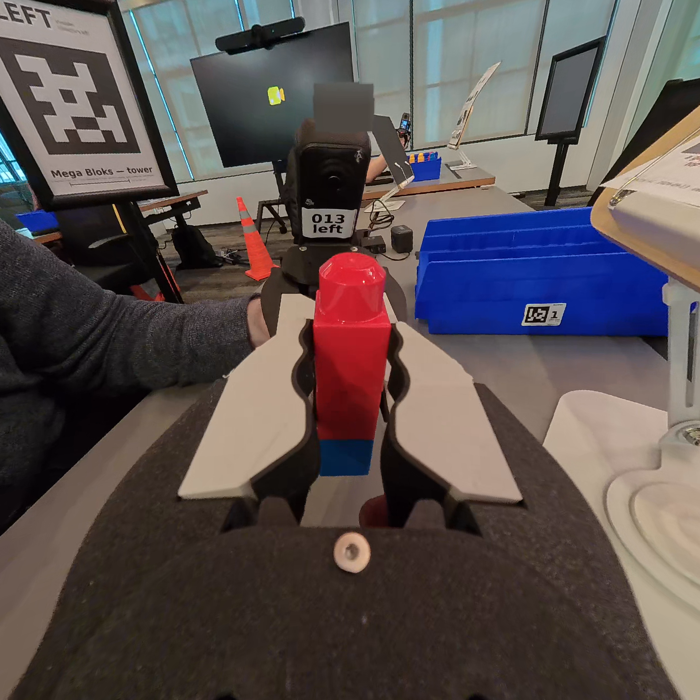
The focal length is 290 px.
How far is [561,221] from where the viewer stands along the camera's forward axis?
0.451m

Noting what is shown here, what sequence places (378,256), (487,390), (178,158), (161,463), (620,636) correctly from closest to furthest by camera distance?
(620,636) → (161,463) → (487,390) → (378,256) → (178,158)

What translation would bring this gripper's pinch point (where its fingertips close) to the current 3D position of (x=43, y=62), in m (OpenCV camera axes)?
(-0.512, -0.467, 0.346)

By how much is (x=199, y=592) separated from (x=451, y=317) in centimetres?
36.6

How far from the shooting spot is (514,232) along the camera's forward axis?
469 mm

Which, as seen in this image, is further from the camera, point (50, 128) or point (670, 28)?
point (670, 28)

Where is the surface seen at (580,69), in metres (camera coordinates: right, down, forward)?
(0.951, -1.158, 1.211)

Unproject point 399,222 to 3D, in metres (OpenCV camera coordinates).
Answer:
(0.190, -0.490, 1.130)

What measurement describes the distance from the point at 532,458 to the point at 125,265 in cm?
205.5

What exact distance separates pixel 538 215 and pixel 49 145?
844mm

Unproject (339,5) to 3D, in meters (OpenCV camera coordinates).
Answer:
(-0.126, -4.172, 3.555)

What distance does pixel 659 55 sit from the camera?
325.0cm

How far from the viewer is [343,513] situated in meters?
0.215

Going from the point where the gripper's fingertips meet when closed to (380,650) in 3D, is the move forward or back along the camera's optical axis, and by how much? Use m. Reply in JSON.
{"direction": "back", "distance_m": 0.103}

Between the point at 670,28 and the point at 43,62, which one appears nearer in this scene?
the point at 43,62

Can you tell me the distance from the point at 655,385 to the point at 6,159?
22.116 ft

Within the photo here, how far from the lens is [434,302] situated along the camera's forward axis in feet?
1.181

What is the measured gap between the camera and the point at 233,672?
3.8 centimetres

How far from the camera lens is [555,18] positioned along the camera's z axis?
3367 mm

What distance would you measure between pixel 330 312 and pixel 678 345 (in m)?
0.219

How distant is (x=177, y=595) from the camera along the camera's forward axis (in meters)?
0.044

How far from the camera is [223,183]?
4.798 m

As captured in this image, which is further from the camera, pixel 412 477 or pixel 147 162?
pixel 147 162

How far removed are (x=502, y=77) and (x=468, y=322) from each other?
514.2 centimetres

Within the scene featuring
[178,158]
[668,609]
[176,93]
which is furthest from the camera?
[178,158]

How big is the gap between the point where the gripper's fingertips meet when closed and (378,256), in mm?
738

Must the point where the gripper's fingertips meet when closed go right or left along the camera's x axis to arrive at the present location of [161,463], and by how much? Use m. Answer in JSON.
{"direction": "left", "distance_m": 0.044}
